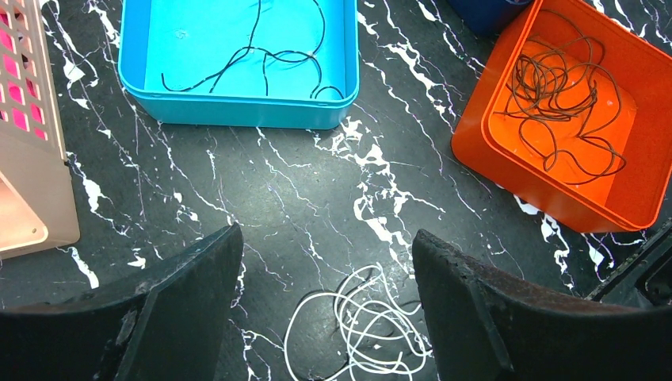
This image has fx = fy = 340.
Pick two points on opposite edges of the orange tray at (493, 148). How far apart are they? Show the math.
Physical size ≈ 19.5 cm
Opposite edges: (532, 204), (633, 35)
Size in pixels = √((633 - 532)² + (204 - 35)²) = 197 px
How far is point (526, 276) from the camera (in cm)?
33.9
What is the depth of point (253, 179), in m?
0.309
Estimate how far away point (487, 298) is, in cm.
8.0
